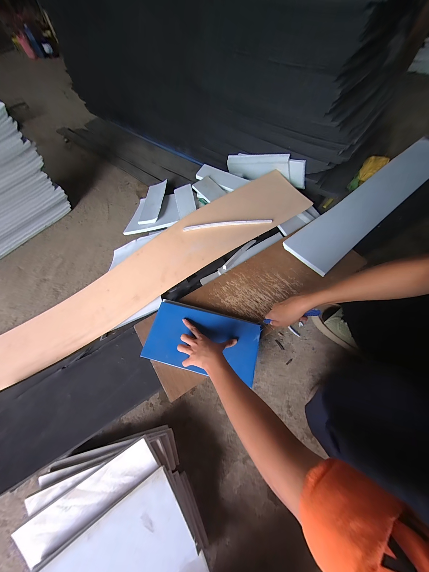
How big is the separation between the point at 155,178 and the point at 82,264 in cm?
53.7

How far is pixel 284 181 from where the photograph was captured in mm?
678

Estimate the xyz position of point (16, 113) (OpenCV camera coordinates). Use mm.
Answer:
(-1390, -1208, 1342)

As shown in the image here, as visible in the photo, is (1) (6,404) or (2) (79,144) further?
(2) (79,144)

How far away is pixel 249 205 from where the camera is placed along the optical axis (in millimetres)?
619

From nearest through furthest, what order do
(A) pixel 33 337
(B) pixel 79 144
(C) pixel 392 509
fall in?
(C) pixel 392 509
(A) pixel 33 337
(B) pixel 79 144

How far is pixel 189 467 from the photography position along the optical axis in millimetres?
445

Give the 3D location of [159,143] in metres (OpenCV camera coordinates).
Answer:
(-0.300, -0.775, 1.043)

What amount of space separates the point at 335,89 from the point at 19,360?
113.0cm

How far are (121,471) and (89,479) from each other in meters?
0.07

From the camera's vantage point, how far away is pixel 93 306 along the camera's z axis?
0.61 meters

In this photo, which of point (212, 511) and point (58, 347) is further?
point (58, 347)

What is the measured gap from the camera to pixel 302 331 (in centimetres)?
58.2

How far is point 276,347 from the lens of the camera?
0.57 metres

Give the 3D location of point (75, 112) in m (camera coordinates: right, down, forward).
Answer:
(-0.968, -1.207, 1.332)

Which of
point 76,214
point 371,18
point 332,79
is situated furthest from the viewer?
point 76,214

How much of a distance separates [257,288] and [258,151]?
56.7cm

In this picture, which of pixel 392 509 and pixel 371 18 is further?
pixel 371 18

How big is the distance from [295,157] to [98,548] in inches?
41.77

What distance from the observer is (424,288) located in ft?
0.98

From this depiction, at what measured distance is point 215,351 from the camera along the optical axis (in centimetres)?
38.8

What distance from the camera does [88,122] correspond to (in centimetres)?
128.1

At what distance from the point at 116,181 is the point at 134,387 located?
0.97 m
